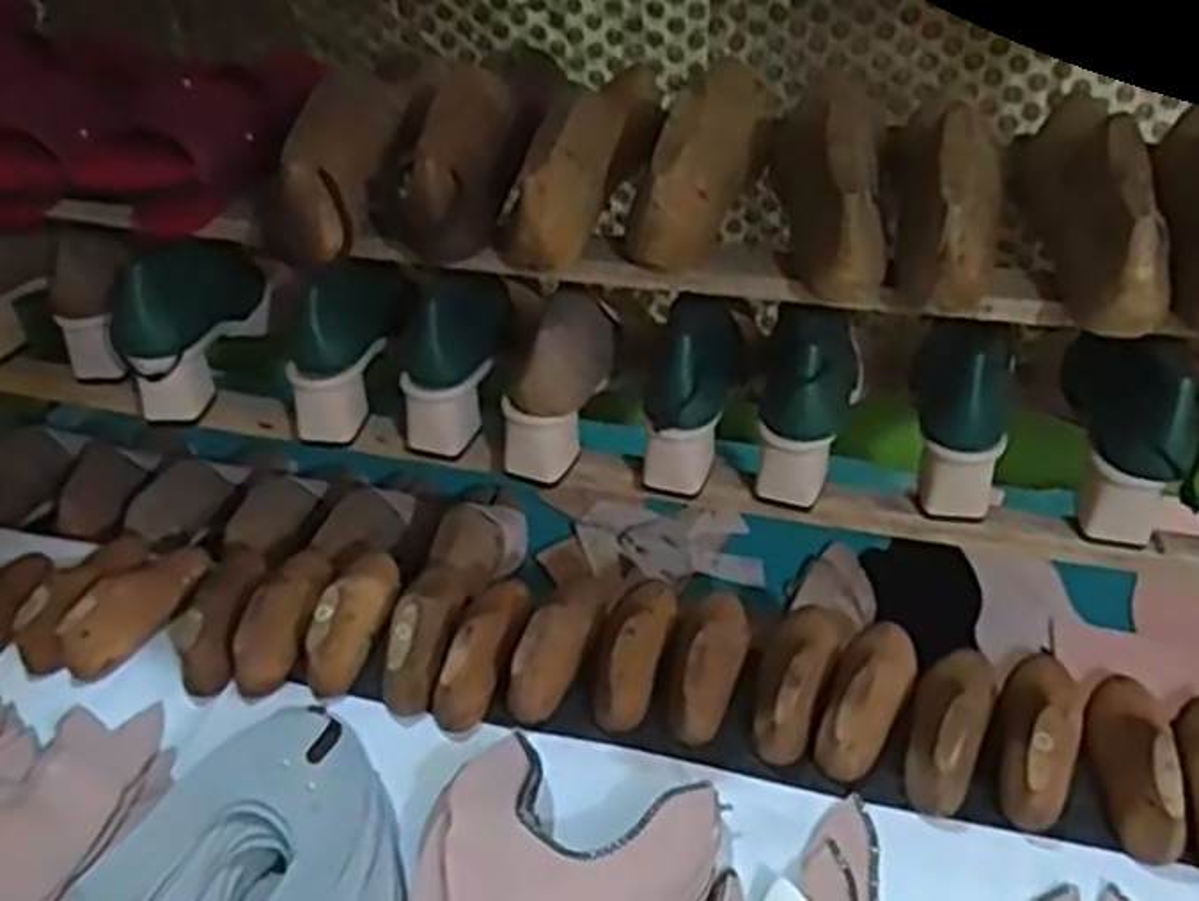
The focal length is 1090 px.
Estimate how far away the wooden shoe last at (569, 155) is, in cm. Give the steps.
Edge pixels: (646, 66), (511, 266)
Physical size ≈ 16.3 cm
Size in pixels = √((646 - 511)² + (266 - 66)²) = 241 px
Distance = focal length × physical size / size in pixels = 1090 × 16.3 / 241 = 73.7 cm
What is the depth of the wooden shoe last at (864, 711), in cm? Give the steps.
Edge pixels: (899, 625), (827, 776)
Physical size ≈ 11.8 cm
Size in pixels = √((899 - 827)² + (776 - 625)²) = 167 px
Distance = focal length × physical size / size in pixels = 1090 × 11.8 / 167 = 77.0 cm
